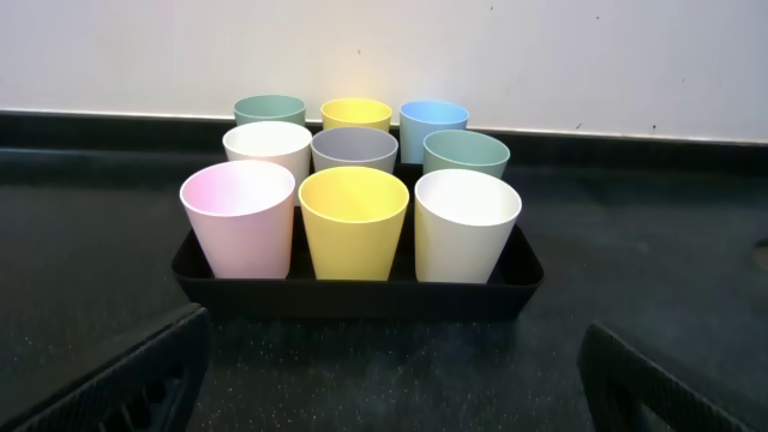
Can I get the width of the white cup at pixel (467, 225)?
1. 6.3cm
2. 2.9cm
1
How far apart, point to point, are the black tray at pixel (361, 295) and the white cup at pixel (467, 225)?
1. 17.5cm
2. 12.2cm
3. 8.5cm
3
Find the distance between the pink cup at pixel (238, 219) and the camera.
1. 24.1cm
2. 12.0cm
1
